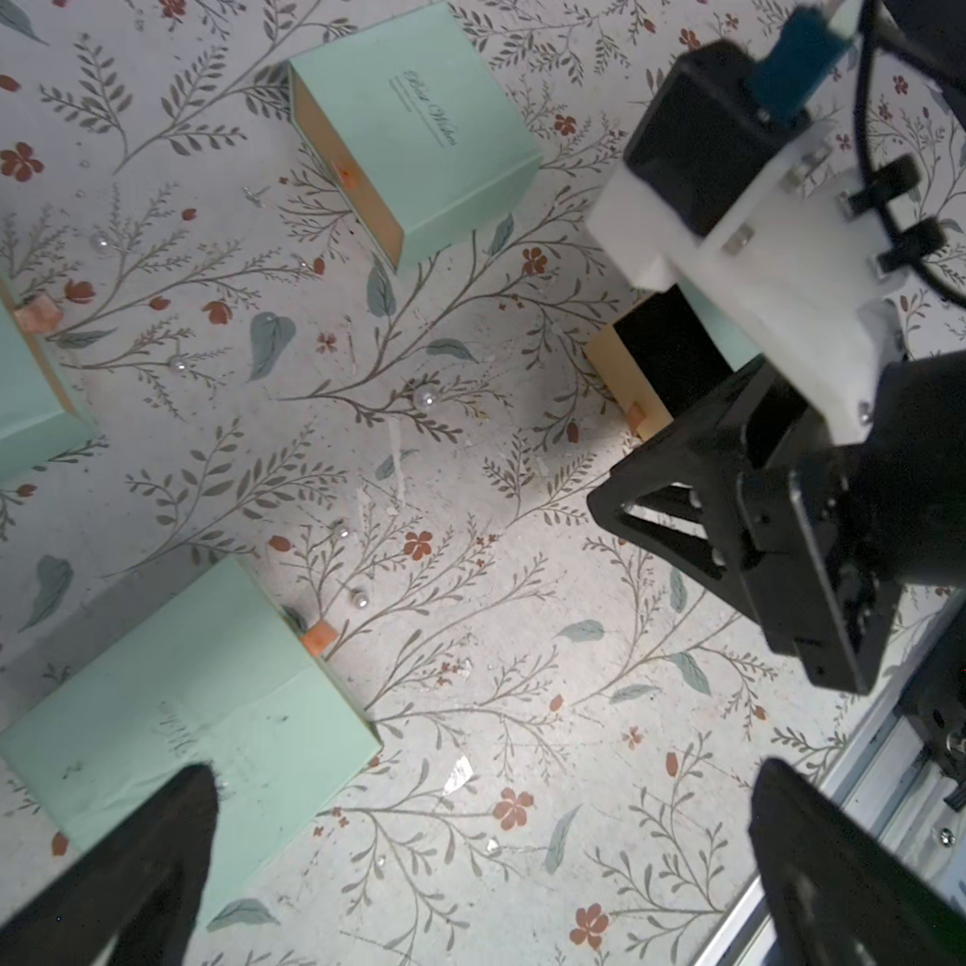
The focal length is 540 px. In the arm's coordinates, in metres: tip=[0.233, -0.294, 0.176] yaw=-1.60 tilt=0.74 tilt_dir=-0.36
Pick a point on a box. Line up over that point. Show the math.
Box: at (408, 118)
Where the gripper would land: (378, 683)
Error right in the image ≈ -0.001 m
Error up in the image ≈ 0.241 m
Image right, in the arm's axes = (cos(yaw), sin(yaw)) = (cos(-1.60), sin(-1.60)) = (-0.029, -1.000)
Image up, in the arm's axes = (-sin(yaw), cos(yaw)) = (1.000, -0.029)
Move = error right × image right + error up × image up = -0.001 × (-0.029, -1.000) + 0.241 × (1.000, -0.029) = (0.241, -0.006) m
Goal = tip + move = (0.233, -0.294) + (0.241, -0.006) = (0.474, -0.300) m
Length of the move = √(0.241² + (-0.006)²) = 0.241 m
Already lined up (within 0.02 m)? 0.241 ≥ 0.02, so no
